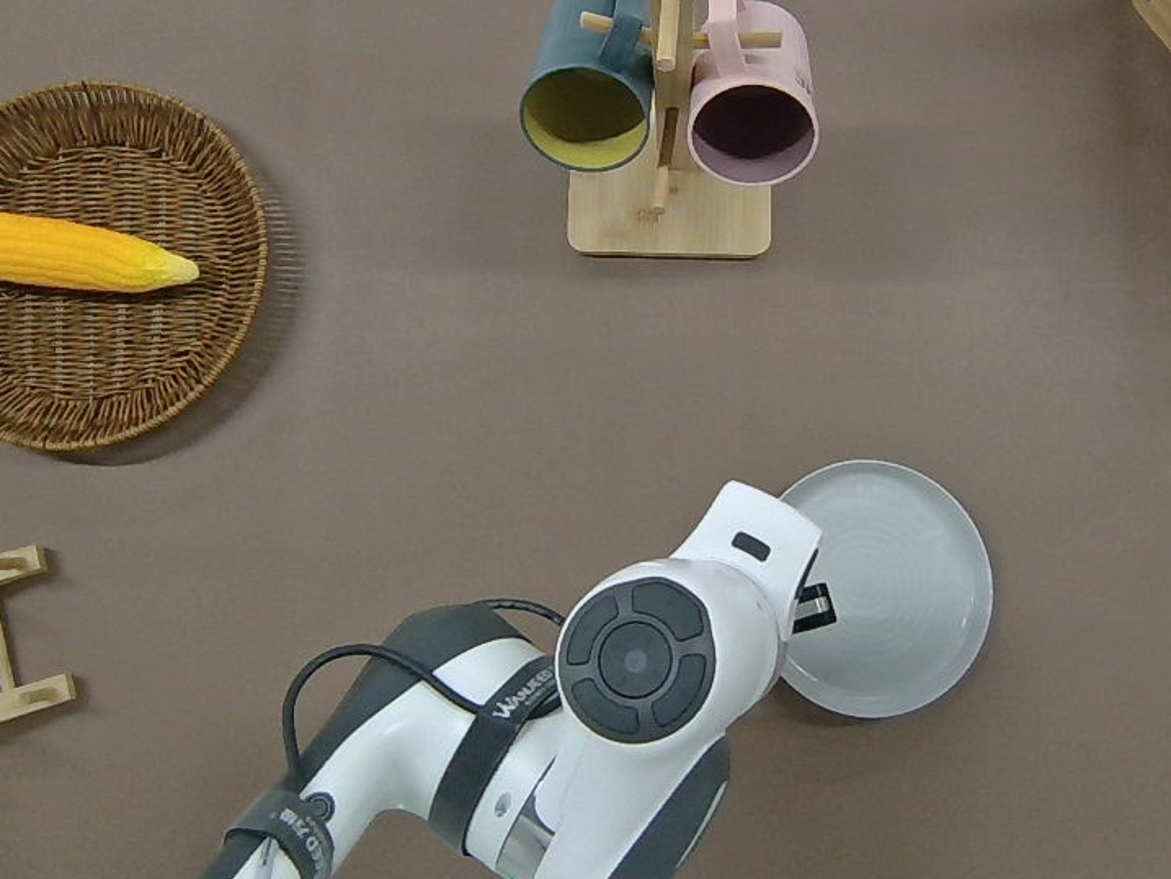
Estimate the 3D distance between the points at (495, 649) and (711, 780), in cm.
12.3
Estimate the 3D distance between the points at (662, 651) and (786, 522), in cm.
16.6
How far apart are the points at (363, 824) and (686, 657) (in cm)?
17.4
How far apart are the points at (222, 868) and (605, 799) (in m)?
0.15
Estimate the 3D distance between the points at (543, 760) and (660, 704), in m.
0.08
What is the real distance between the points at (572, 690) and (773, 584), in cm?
16.6
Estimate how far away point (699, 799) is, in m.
0.52
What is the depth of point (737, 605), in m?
0.53
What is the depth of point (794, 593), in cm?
62.4
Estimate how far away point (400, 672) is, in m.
0.54
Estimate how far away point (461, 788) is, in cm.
52.1
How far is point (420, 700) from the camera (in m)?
0.53
